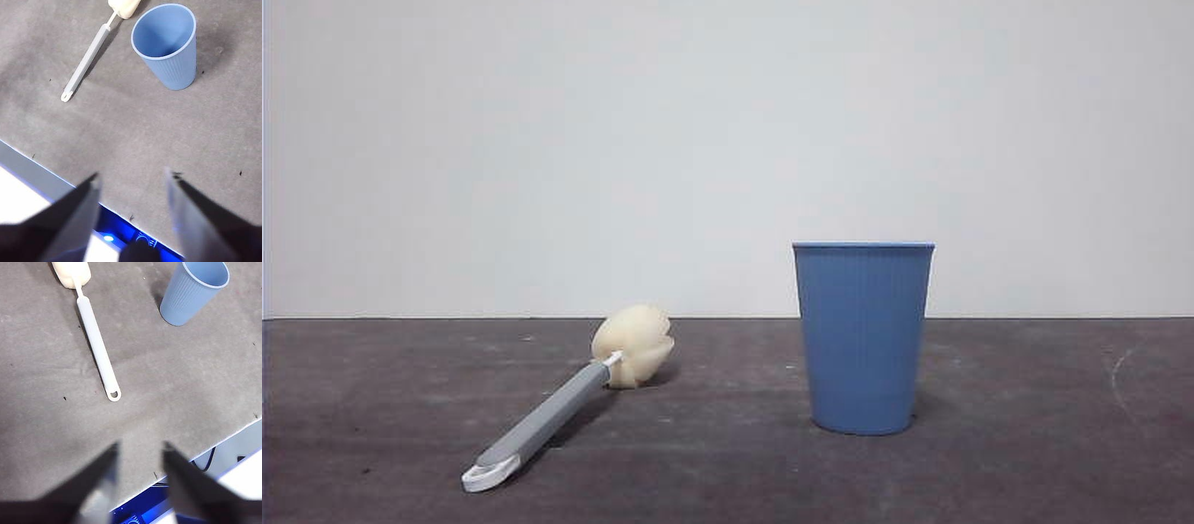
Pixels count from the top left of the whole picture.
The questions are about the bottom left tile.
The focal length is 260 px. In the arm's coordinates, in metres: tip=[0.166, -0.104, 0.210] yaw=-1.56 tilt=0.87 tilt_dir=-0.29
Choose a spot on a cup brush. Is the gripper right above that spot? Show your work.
Cup brush: pixel (86, 312)
Spot straight below the gripper: (83, 495)
Gap right in the picture ≈ -0.022 m
Gap up in the picture ≈ 0.250 m
Picture right, in the arm's axes = (cos(yaw), sin(yaw)) = (cos(-1.56), sin(-1.56)) = (0.011, -1.000)
Picture up, in the arm's axes = (-sin(yaw), cos(yaw)) = (1.000, 0.011)
Move = gap right × picture right + gap up × picture up = -0.022 × (0.011, -1.000) + 0.250 × (1.000, 0.011) = (0.250, 0.025) m
New position = tip + move = (0.166, -0.104) + (0.250, 0.025) = (0.416, -0.079) m
Distance to move = √(0.250² + 0.025²) = 0.251 m
Lined up (within 0.02 m)? 0.251 ≥ 0.02, so no
